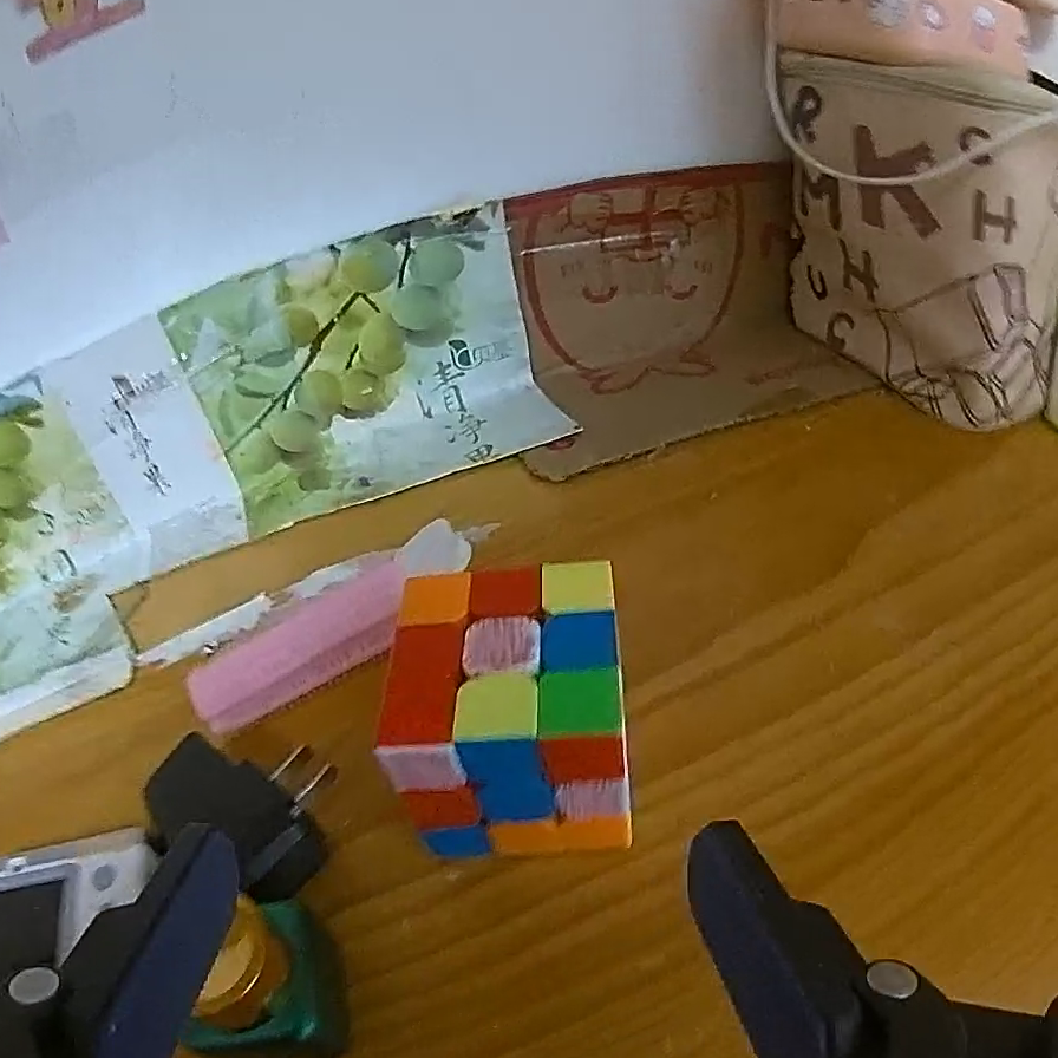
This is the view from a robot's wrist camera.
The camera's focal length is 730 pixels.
Does the colour cube measure wider than 100 mm across? Yes or no?
=> no
I want to know how far the colour cube is from the camera. Roughly is fine. Reply in plain English.
=> The camera's distance to the colour cube comes out to 156 mm.
